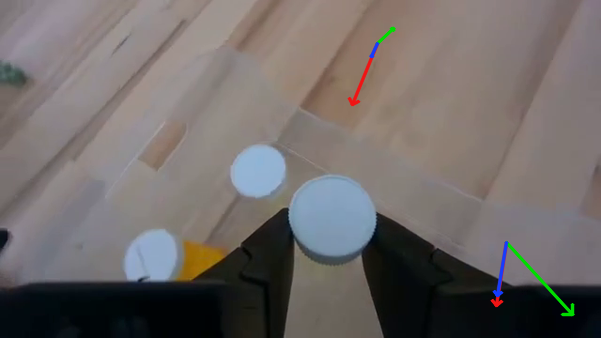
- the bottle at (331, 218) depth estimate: 3.4 inches
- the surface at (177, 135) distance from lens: 9.1 inches
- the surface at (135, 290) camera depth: 1.4 inches
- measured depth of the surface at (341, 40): 9.6 inches
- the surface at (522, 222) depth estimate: 7.2 inches
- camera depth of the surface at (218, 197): 8.3 inches
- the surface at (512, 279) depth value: 6.9 inches
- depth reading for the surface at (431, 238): 7.3 inches
